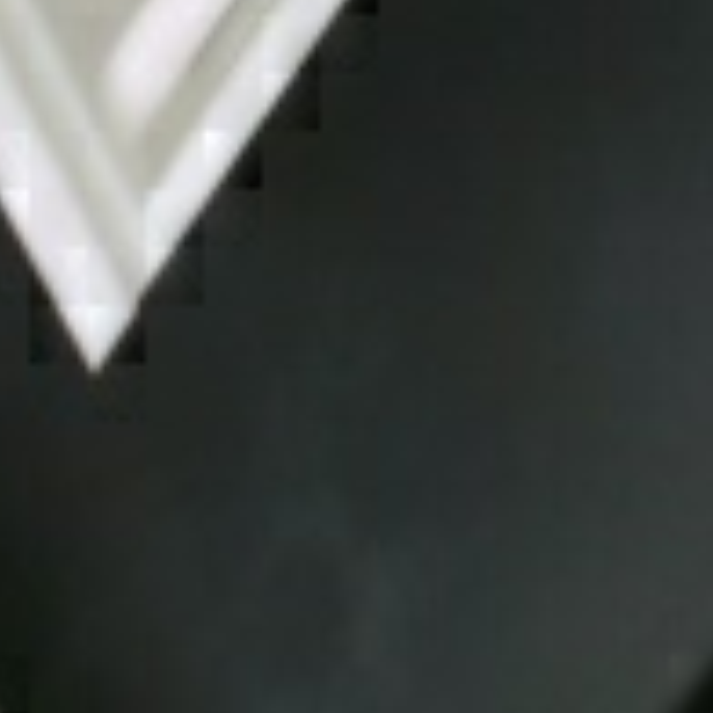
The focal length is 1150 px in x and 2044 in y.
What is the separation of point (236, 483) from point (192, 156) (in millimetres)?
73

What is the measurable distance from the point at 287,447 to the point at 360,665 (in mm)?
26

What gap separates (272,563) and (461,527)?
1.30 inches

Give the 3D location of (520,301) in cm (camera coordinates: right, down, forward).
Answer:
(2.8, -0.5, 19.3)

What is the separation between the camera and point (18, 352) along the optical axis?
7.61 inches

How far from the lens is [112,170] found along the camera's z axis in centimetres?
13.2

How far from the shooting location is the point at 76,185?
5.07 inches

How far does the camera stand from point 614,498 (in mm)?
199

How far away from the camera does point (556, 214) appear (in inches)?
7.49

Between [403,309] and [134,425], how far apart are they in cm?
4.7

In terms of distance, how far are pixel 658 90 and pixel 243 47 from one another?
86mm

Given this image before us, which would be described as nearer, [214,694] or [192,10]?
[192,10]

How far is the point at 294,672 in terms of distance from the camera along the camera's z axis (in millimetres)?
204

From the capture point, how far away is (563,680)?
0.205m

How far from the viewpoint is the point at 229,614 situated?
0.663 feet

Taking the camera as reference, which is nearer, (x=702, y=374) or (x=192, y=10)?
(x=192, y=10)

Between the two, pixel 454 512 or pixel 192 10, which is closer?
pixel 192 10

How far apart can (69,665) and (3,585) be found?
1.4 centimetres

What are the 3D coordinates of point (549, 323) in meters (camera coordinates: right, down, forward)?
(0.033, -0.003, 0.194)

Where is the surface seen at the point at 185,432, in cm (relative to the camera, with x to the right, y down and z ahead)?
(-2.9, 0.7, 19.6)

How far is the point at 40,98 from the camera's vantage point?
0.128 m
